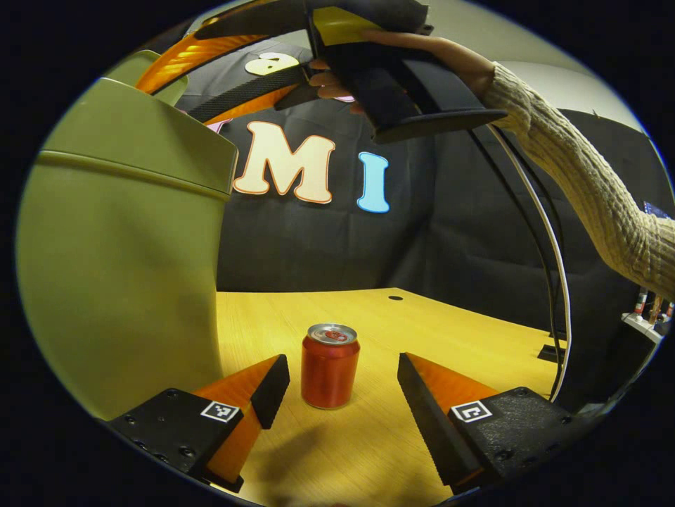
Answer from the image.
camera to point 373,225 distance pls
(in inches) about 35.5 in
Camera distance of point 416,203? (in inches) about 40.5 in
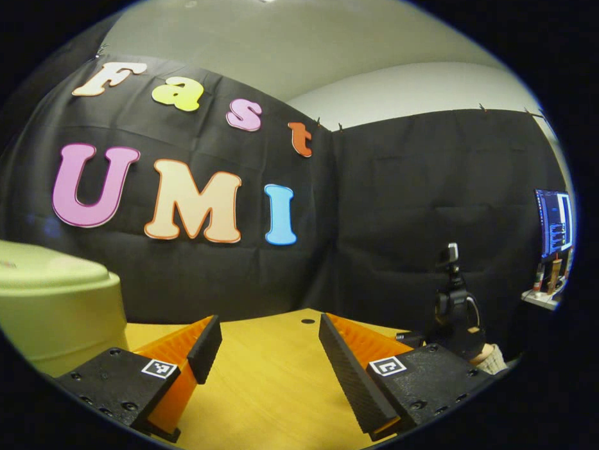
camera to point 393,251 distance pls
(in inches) about 36.2 in
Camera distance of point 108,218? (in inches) about 15.5 in
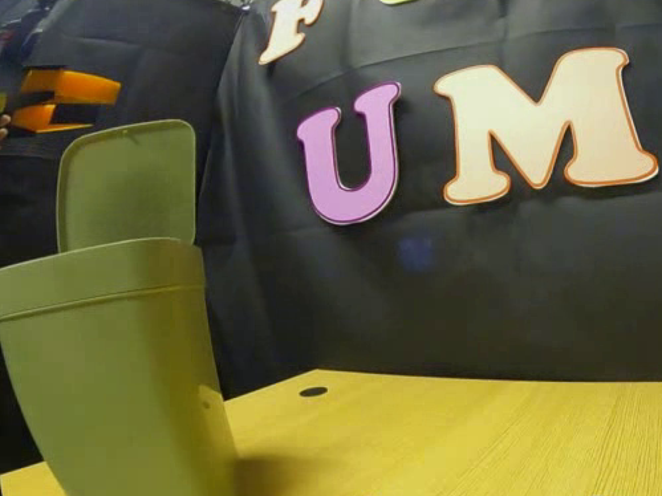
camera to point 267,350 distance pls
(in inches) about 40.9 in
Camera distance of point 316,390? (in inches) about 31.6 in
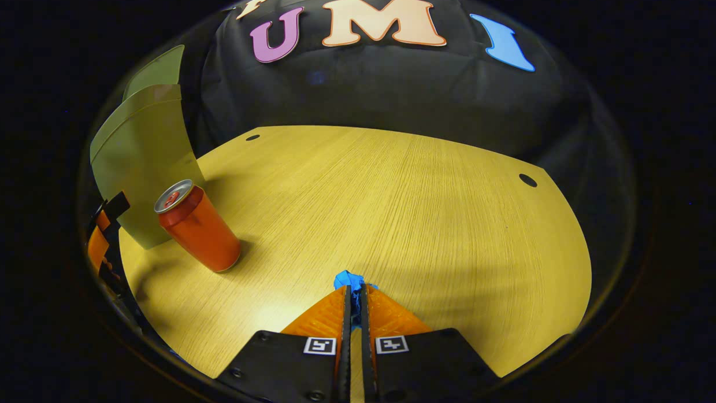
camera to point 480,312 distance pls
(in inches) about 4.7 in
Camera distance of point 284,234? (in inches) about 8.4 in
